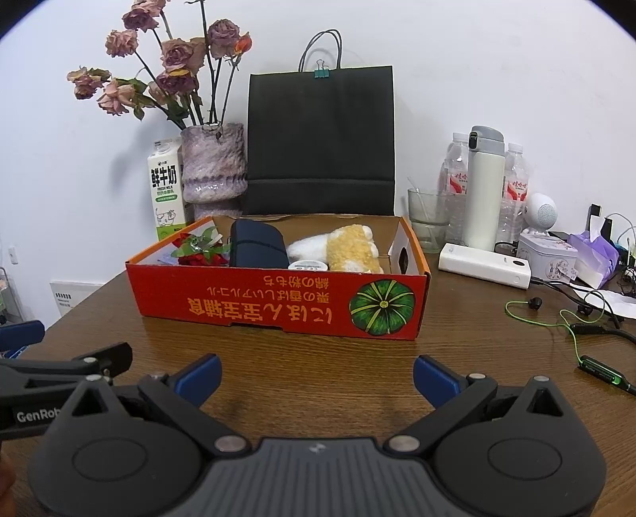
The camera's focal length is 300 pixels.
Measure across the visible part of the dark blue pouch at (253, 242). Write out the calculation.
True size ≈ 6.6 cm
Endpoints: (230, 242), (284, 244)
Size in the image = √((284 - 230)² + (244 - 242)²) = 54 px
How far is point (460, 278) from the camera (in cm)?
40.1
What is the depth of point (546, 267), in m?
0.37
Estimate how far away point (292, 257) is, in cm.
35.3
